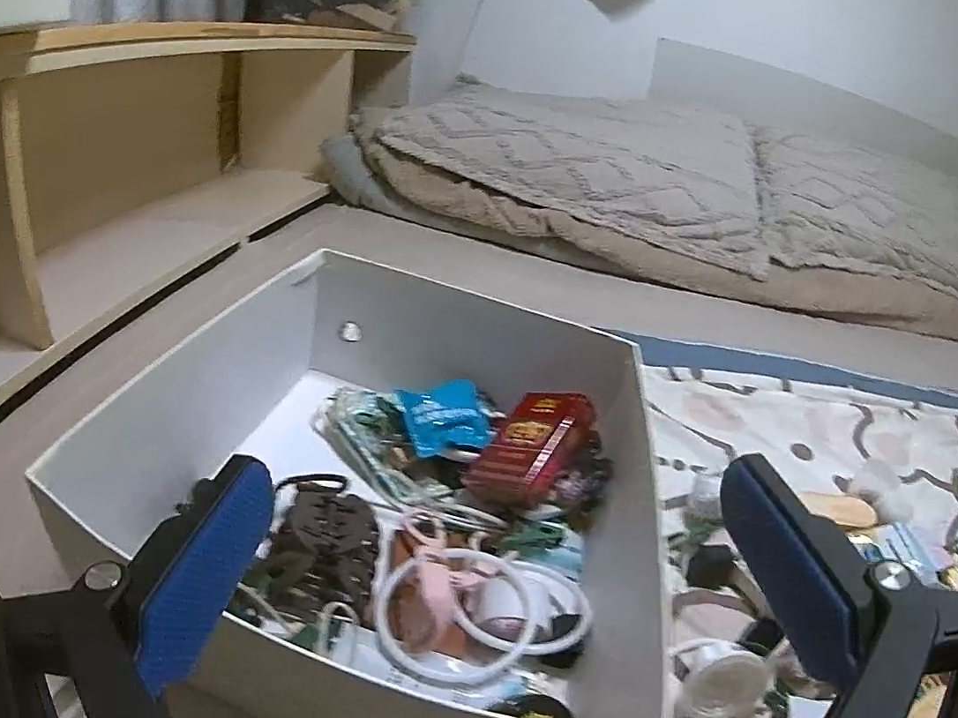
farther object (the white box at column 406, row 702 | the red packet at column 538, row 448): red packet
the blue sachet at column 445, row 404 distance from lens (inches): 15.3
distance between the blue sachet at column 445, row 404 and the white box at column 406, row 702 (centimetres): 25.9
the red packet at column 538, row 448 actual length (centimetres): 9.8
